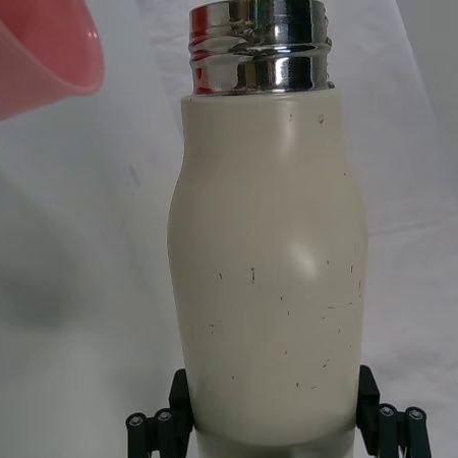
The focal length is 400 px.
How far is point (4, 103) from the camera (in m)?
0.128
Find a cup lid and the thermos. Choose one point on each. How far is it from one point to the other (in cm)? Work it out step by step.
Cup lid: at (1, 61), depth ≈ 10.9 cm
Thermos: at (269, 275), depth ≈ 11.1 cm
Difference across the image ≈ 9.4 cm
Depth difference = 11.1 − 10.9 = 0.2 cm
Total distance = √(difference across the image² + depth difference²) = √(9.4² + 0.2²) = 9.4 cm
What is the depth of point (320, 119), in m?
0.107
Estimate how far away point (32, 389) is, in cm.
17.9
